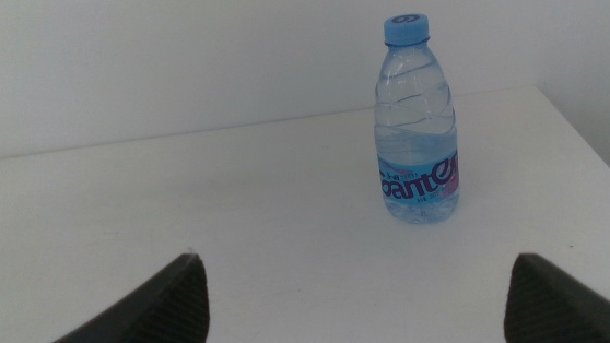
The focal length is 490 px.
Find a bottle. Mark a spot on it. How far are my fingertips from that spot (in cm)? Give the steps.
Where the fingertips would meet: pixel (354, 295), depth ≈ 11.9 cm
Bottle: pixel (414, 114), depth ≈ 36.7 cm
Ahead = object depth - fingertip depth = 36.7 - 11.9 = 24.8 cm
Right of the fingertips ≈ 6.0 cm
Down from the fingertips ≈ -6.8 cm
Distance = √(ahead² + right² + down²) = √(24.8² + 6.0² + (-6.8)²) = 26.4 cm
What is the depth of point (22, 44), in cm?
60.6
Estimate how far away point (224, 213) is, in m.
0.473
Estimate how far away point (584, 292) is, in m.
0.095
